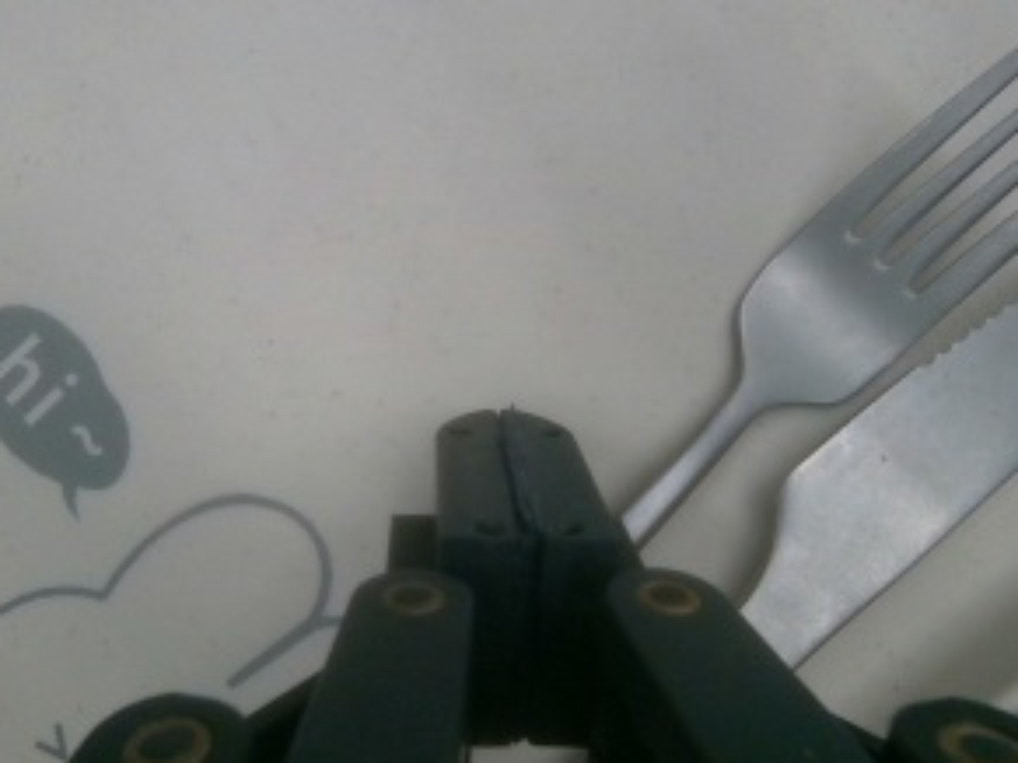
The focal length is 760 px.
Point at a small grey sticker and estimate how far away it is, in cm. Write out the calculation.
Pixel: (50, 411)
Edge pixels: (5, 443), (94, 359)
Size in the image = √((94 − 5)² + (443 − 359)²) = 122 px
Physical size ≈ 1.9 cm
Depth = focal length × physical size ÷ size in the image = 760 × 1.9 ÷ 122 = 11.8 cm
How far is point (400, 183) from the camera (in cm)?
11.9
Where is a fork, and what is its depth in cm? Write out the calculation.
Pixel: (841, 306)
Edge pixels: (834, 196), (939, 318)
Size in the image = √((939 − 834)² + (318 − 196)²) = 161 px
Physical size ≈ 2.5 cm
Depth = focal length × physical size ÷ size in the image = 760 × 2.5 ÷ 161 = 11.8 cm
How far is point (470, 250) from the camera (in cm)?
11.8
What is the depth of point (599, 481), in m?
0.115
